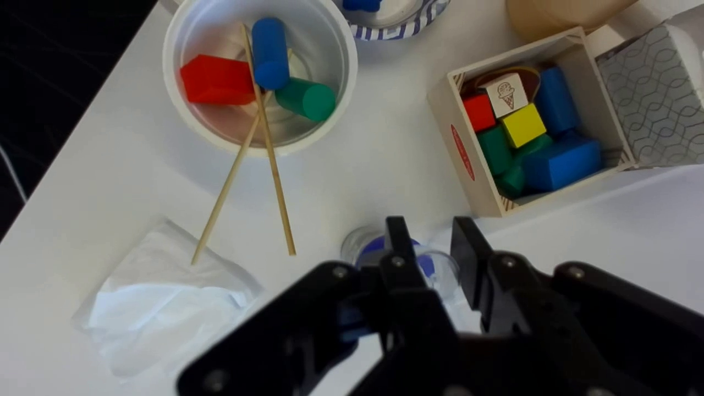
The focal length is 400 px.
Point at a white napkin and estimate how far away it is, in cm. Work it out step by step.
Location: (169, 304)
Endpoints: (108, 365), (216, 254)
Apparent size = √((216 - 108)² + (365 - 254)²) = 155 px
Real size ≈ 13.1 cm
Depth = focal length · real size / apparent size = 400 · 13.1 / 155 = 33.8 cm
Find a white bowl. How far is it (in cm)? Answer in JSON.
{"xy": [204, 31], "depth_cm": 34.4}
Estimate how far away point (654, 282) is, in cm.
41.4
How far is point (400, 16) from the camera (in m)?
0.395
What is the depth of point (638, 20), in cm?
42.4
